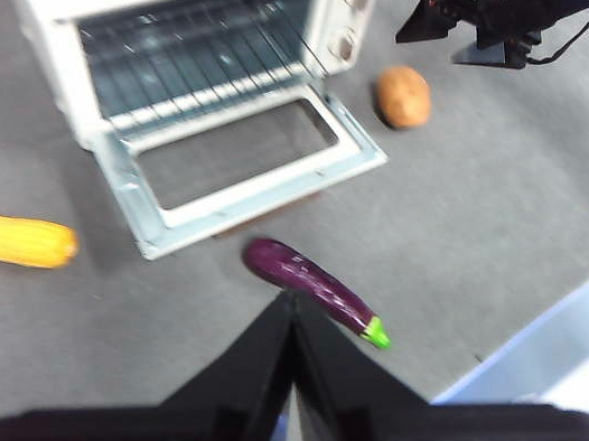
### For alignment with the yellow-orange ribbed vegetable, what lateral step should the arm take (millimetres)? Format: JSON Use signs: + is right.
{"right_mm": -274}

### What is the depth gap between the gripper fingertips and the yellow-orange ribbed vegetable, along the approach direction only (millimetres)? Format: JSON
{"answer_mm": 332}

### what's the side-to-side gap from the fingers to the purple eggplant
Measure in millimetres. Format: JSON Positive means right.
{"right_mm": 19}

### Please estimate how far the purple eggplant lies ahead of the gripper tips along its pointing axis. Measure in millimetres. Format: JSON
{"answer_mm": 333}

